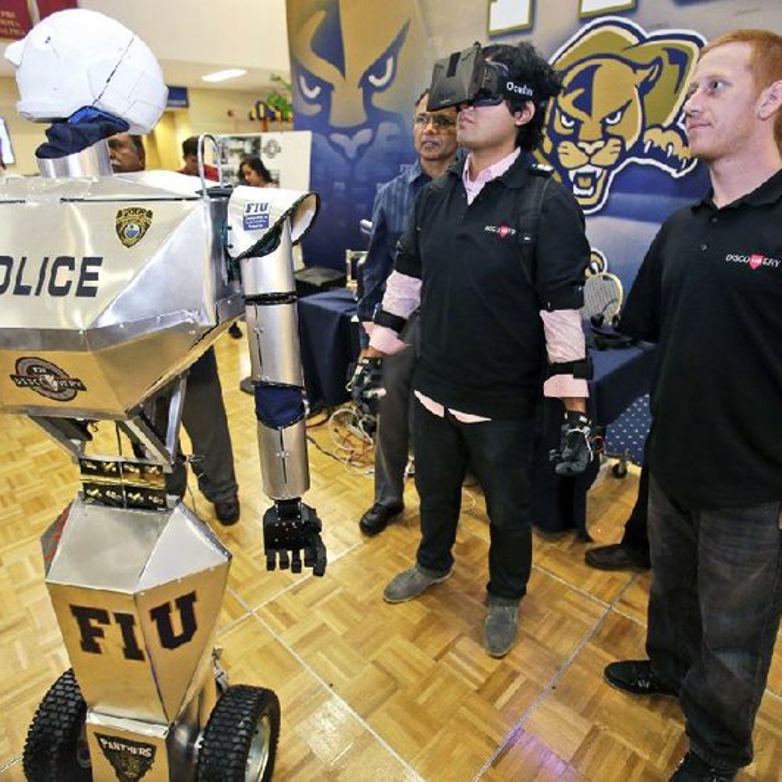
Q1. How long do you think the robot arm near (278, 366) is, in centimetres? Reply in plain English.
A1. 81 cm.

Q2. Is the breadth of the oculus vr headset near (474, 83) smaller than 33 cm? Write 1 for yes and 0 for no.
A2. 1

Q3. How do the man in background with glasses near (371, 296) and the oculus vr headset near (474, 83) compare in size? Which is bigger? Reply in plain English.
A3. bigger is the man in background with glasses

